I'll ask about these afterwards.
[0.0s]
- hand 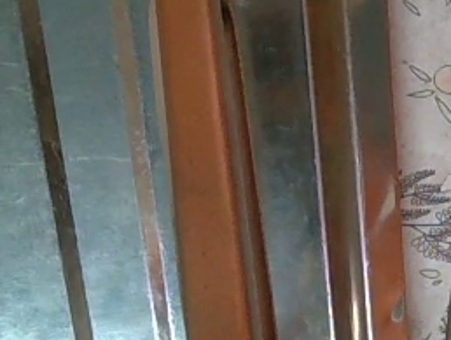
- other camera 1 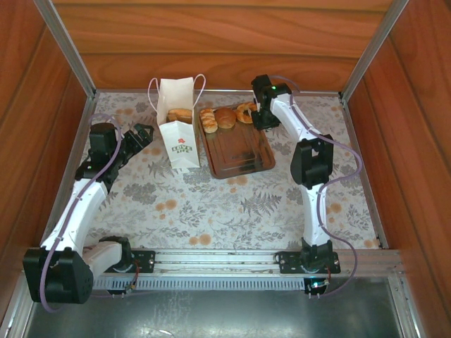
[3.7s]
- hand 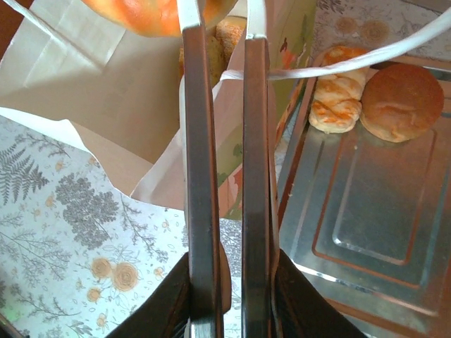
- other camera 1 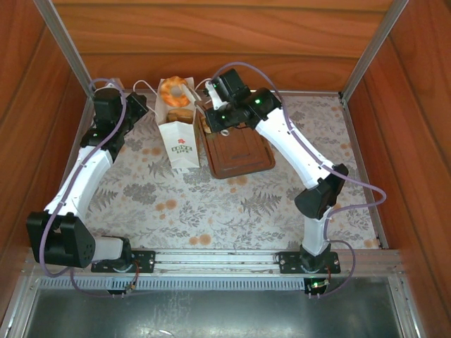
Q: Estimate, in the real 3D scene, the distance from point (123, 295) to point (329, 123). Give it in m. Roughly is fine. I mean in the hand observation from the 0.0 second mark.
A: I get 0.07 meters.
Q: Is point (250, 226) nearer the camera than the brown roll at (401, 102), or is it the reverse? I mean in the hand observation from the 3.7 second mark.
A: point (250, 226)
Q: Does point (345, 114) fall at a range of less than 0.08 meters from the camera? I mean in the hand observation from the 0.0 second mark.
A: no
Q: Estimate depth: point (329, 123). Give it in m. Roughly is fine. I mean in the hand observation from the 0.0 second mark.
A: It's about 0.18 meters away.
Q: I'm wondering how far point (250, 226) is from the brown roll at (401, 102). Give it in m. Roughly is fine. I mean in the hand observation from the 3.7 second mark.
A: About 0.32 meters apart.
